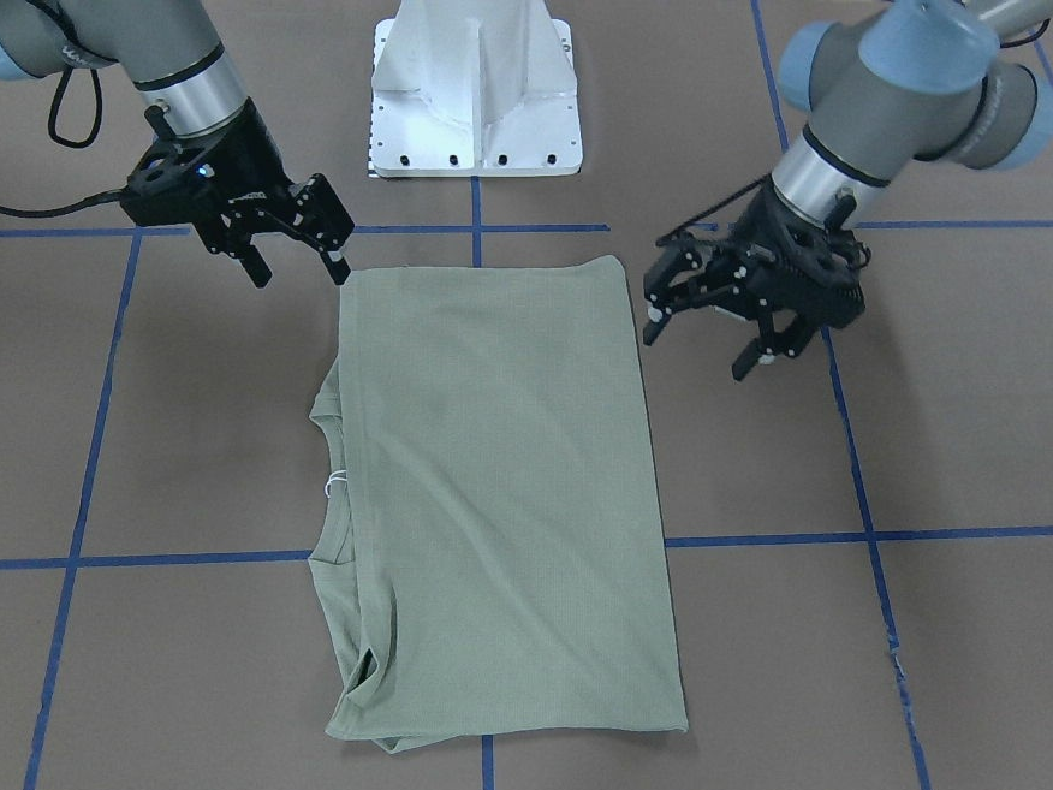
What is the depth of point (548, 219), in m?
1.010
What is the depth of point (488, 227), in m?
1.004
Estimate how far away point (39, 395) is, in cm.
88.2
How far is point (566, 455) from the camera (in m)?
0.862
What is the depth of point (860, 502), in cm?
87.7
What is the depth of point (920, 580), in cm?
84.3
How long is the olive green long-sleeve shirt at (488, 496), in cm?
51.8
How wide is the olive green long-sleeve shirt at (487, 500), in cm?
35.0
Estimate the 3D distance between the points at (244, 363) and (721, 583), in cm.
56.3
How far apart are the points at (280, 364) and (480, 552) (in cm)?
31.2
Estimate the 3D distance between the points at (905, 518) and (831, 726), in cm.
23.7
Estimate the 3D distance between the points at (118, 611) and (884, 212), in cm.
74.6
